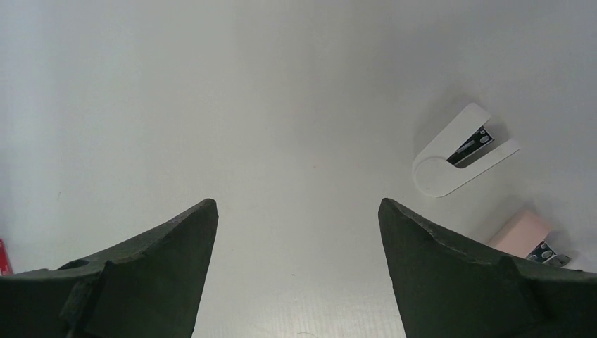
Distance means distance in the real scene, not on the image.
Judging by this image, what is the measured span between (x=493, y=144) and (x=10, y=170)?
0.617 metres

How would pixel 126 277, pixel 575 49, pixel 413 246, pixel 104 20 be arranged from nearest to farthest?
pixel 126 277, pixel 413 246, pixel 575 49, pixel 104 20

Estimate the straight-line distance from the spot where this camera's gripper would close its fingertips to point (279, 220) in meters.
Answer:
0.124

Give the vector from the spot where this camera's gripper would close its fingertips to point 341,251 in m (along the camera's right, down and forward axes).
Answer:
(0.035, 0.049, 0.096)

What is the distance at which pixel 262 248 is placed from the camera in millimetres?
275

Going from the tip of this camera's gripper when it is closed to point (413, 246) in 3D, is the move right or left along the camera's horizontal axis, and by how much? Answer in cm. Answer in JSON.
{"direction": "right", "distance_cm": 4.1}

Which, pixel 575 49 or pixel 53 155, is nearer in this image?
pixel 575 49

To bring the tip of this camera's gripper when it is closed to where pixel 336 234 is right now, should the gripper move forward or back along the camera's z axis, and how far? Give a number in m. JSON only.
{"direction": "forward", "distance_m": 0.098}

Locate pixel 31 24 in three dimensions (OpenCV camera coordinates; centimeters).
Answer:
(-40.1, -21.5, 44.7)

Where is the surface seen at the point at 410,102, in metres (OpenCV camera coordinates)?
(0.083, -0.051, 0.229)

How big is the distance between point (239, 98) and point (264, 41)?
58mm

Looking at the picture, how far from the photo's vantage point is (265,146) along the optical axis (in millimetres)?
278

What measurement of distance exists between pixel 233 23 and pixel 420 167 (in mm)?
227

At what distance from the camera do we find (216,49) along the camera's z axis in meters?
0.306

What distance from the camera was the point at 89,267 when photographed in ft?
0.225

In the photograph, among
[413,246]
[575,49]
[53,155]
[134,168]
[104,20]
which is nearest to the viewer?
[413,246]

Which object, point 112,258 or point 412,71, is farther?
point 412,71

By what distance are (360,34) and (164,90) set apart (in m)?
0.218

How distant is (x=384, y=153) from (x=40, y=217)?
1.544ft

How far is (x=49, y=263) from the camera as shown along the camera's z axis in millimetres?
402

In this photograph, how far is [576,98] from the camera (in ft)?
0.621

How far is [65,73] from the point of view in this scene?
0.408 meters

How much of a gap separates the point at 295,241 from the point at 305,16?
0.199m

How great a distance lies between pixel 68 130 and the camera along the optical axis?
399 mm

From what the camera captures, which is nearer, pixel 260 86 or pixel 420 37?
pixel 420 37

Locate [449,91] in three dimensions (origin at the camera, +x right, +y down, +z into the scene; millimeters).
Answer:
(108, -56, 218)

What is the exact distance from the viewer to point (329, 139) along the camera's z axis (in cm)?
25.3
